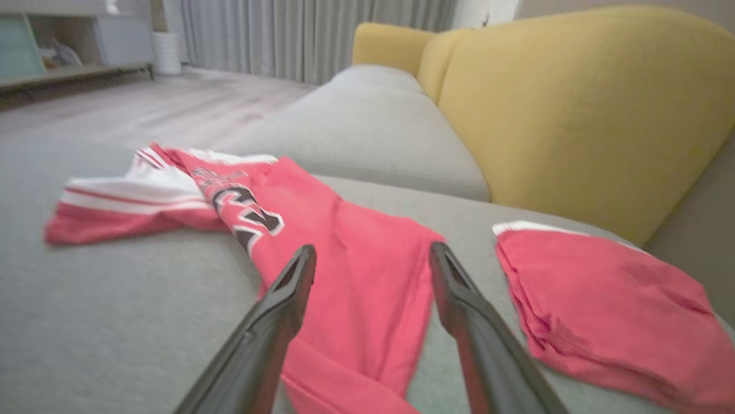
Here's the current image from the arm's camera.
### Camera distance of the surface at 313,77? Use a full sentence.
The surface at 313,77 sits 3.387 m from the camera.

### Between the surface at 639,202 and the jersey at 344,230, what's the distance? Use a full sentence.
As the crow flies, the surface at 639,202 to the jersey at 344,230 is 0.584 m.

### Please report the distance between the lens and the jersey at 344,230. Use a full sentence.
Relative to the camera, the jersey at 344,230 sits at a depth of 0.264 m.

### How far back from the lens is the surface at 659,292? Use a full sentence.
The depth of the surface at 659,292 is 0.225 m.

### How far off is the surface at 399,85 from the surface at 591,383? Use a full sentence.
Measured in 3D, the distance from the surface at 591,383 to the surface at 399,85 is 1.627 m.

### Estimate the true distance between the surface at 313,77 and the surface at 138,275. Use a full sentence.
The vector from the surface at 313,77 to the surface at 138,275 has a length of 3.715 m.

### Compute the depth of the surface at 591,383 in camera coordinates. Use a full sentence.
The z-distance from the camera to the surface at 591,383 is 0.192 m.

